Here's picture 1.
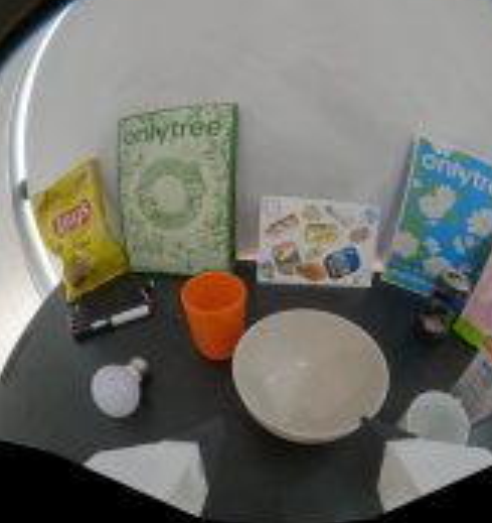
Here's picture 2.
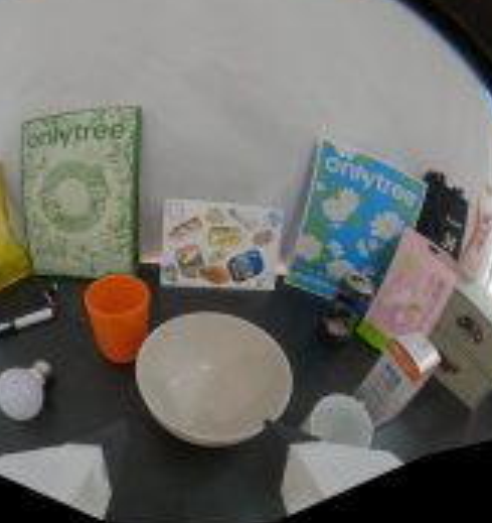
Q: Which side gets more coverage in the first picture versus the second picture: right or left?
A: left
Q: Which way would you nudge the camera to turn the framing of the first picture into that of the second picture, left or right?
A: right
